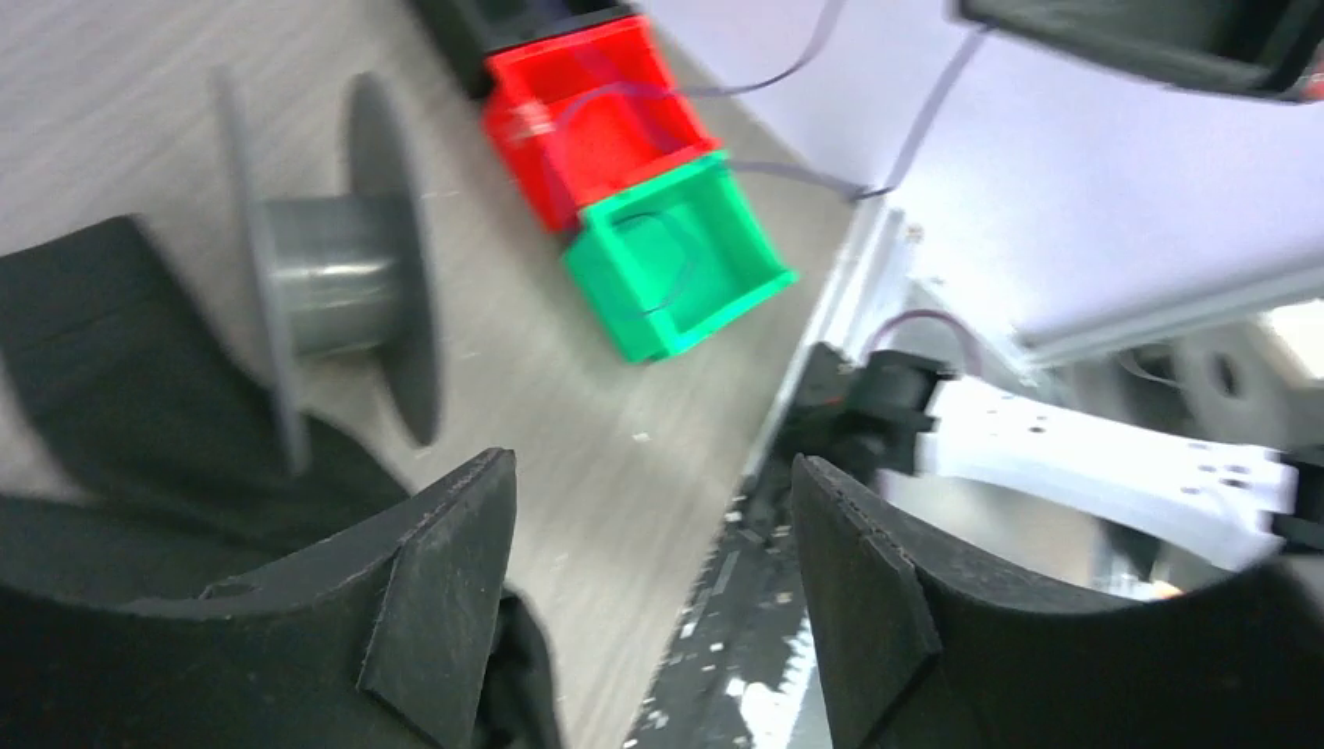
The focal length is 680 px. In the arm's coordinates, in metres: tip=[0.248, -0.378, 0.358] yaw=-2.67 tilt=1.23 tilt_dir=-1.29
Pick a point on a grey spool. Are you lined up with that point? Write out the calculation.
Grey spool: pixel (338, 245)
Where the gripper would land if lowered vertically: (411, 549)
Error right in the picture ≈ -0.069 m
Error up in the picture ≈ 0.131 m
Picture right, in the arm's axes = (cos(yaw), sin(yaw)) = (cos(-2.67), sin(-2.67)) = (-0.891, -0.454)
Picture up, in the arm's axes = (-sin(yaw), cos(yaw)) = (0.454, -0.891)
Move = error right × picture right + error up × picture up = -0.069 × (-0.891, -0.454) + 0.131 × (0.454, -0.891) = (0.121, -0.085) m
Target = tip + move = (0.248, -0.378) + (0.121, -0.085) = (0.369, -0.463) m
Distance to move = √(0.121² + (-0.085)²) = 0.148 m
Lined up (within 0.02 m)? 0.148 ≥ 0.02, so no
